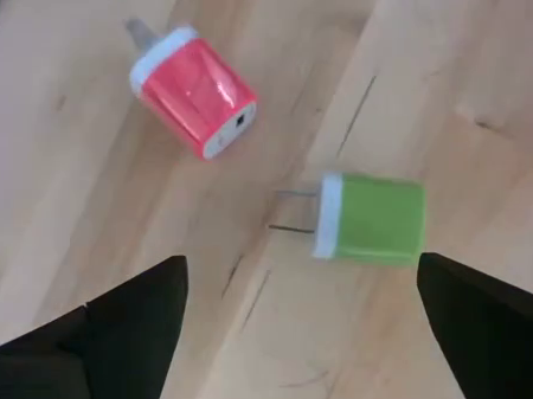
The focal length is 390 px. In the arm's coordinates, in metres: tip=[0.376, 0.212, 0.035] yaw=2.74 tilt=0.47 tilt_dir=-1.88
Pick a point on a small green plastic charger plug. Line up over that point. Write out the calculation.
Small green plastic charger plug: at (368, 218)
Where the gripper would land: (308, 268)
Gap right in the image ≈ 0.019 m
Gap up in the image ≈ 0.017 m
Image right, in the arm's axes = (cos(yaw), sin(yaw)) = (cos(2.74), sin(2.74)) = (-0.920, 0.391)
Image up, in the arm's axes = (-sin(yaw), cos(yaw)) = (-0.391, -0.920)
Move = gap right × image right + gap up × image up = 0.019 × (-0.920, 0.391) + 0.017 × (-0.391, -0.920) = (-0.024, -0.008) m
Goal = tip + move = (0.376, 0.212) + (-0.024, -0.008) = (0.352, 0.204) m
Length of the move = √((-0.024)² + (-0.008)²) = 0.025 m
Lined up before the move (within 0.02 m)? 0.025 ≥ 0.02, so no
